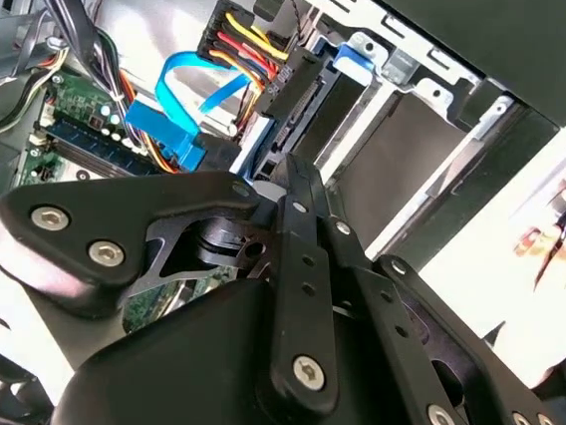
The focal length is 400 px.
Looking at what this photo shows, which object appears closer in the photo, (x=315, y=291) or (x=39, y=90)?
(x=315, y=291)

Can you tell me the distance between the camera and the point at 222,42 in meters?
0.145

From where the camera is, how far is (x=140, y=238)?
0.080m

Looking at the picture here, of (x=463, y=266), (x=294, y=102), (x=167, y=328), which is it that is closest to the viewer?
(x=167, y=328)

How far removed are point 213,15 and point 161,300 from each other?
276mm

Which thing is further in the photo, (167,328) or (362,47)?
(362,47)

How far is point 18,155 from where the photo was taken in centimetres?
34.2

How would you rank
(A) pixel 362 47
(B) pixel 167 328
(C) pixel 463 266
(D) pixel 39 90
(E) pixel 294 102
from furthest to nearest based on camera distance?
(C) pixel 463 266, (D) pixel 39 90, (A) pixel 362 47, (E) pixel 294 102, (B) pixel 167 328

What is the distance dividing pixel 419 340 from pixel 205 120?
0.899 feet

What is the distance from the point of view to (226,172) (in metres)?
0.121

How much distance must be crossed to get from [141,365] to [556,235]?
0.405 m

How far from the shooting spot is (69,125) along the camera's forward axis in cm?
31.3

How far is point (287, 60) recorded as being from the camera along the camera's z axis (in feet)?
0.404

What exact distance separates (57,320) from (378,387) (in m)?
0.061

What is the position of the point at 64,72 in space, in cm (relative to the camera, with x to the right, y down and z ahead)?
(-17.3, -11.1, 30.1)

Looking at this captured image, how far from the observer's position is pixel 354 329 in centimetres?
9.2

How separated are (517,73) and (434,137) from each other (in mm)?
74

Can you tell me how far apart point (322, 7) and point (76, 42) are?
13.9 centimetres

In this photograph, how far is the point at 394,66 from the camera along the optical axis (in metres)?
0.168

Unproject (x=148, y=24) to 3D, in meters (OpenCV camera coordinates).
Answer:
(-0.104, -0.146, 0.299)

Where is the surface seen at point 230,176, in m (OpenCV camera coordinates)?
(-0.016, -0.011, 0.121)

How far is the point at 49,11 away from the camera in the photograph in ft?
0.662

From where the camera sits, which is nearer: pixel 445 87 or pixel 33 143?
pixel 445 87
